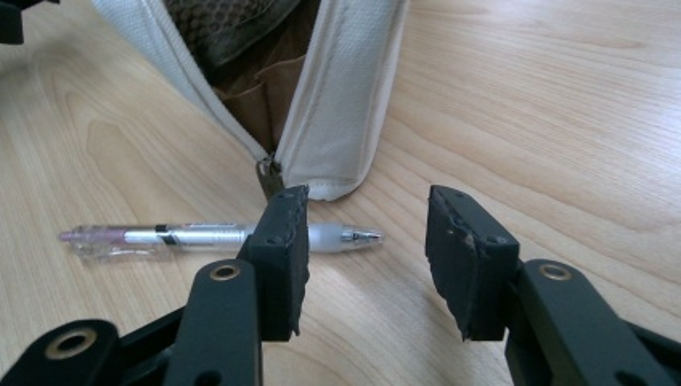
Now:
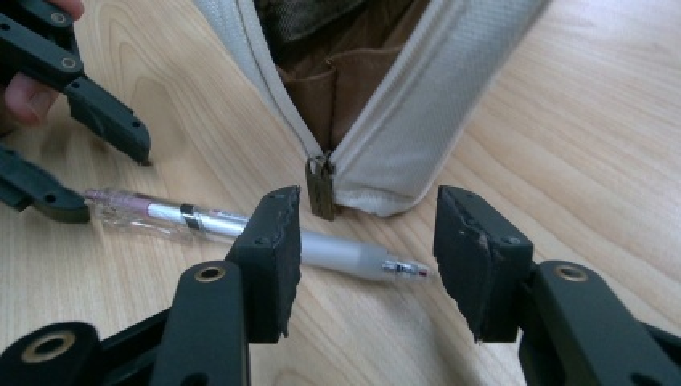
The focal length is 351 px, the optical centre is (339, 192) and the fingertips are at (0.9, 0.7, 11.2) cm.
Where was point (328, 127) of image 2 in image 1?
[268, 132]
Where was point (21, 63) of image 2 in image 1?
out of view
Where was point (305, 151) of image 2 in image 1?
[253, 156]
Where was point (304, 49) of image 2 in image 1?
[236, 69]
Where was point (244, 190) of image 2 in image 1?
[208, 204]
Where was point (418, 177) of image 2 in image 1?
[350, 160]
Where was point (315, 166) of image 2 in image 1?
[264, 167]
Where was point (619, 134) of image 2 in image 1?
[516, 98]
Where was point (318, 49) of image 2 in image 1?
[249, 67]
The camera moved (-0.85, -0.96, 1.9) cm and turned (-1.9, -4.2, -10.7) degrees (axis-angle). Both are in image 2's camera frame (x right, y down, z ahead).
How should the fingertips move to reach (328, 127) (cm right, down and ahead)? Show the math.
Same point in image 1: (268, 132)
Lens distortion: small
Without the rotation = (268, 132) rotated by (1.9, 4.2, 10.7) degrees = (307, 111)
Parallax in x = 307 - 328 = -21 px
Pixels from centre = 307 - 339 = -32 px
Depth = (focal length * move right - pixels from centre * move ahead) / parallax = (351 * (-0.85) - (-32) * 1.9) / (-21) = (-298.35 - (-60.8)) / (-21) = -237.55 / (-21) = 11.3 cm
Right of the camera = (x - centre x) * depth / focal length = (328 - 339) * 11.3 / 351 = -0.4 cm
Down from the camera = (y - centre y) * depth / focal length = (127 - 192) * 11.3 / 351 = -2.1 cm
Offset = (right, down, depth) - fingertips = (-0.4, -2.1, 11.3) - (0.9, 0.7, 11.2) = (-1.3, -2.8, 0.1) cm
Would the fingertips close on that exact spot? no
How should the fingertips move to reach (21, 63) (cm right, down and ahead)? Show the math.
Same point in image 1: out of view, so can't triangulate
Estimated depth: about 14.8 cm
Right of the camera = (x - centre x) * depth / focal length = (21 - 339) * 14.8 / 351 = -13.4 cm
Down from the camera = (y - centre y) * depth / focal length = (63 - 192) * 14.8 / 351 = -5.4 cm
Offset = (right, down, depth) - fingertips = (-13.4, -5.4, 14.8) - (0.9, 0.7, 11.2) = (-14.3, -6.1, 3.6) cm
Would the fingertips close on that exact spot? no
